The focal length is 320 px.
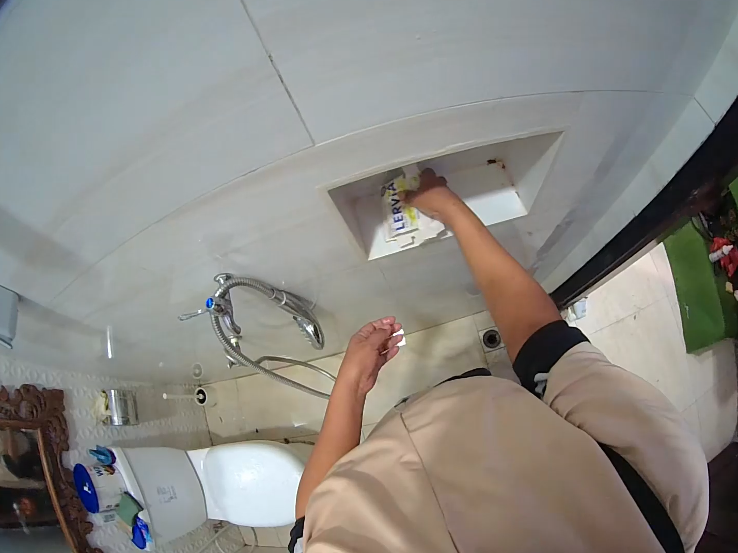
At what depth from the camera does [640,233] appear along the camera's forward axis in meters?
0.506

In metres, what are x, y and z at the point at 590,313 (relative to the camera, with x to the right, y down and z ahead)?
(1.018, 0.169, 1.201)

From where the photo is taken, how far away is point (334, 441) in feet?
1.318

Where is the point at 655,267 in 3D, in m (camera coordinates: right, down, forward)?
(1.512, -0.062, 1.175)

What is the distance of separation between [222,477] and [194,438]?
0.596m

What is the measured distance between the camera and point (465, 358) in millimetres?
1374

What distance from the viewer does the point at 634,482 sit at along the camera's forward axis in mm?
105

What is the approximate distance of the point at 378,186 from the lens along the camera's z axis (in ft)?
1.795

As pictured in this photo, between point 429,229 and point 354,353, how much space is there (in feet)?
0.745

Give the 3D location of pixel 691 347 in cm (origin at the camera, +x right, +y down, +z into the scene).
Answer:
(172.9, 37.6, 100.0)

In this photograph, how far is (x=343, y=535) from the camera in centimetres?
20.7

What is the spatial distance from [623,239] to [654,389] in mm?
585

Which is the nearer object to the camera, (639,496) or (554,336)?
(639,496)

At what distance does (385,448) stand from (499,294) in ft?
0.768

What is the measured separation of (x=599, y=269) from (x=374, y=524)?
87.4 centimetres

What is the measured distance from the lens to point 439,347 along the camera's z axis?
139.1 centimetres

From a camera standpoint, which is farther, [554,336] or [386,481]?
[554,336]

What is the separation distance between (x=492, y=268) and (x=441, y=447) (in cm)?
23.4

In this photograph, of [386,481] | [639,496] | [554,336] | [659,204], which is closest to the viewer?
[639,496]

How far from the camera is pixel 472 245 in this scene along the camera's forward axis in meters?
0.400

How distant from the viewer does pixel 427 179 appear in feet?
1.660

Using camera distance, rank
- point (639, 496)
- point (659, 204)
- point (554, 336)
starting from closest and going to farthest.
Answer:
1. point (639, 496)
2. point (554, 336)
3. point (659, 204)
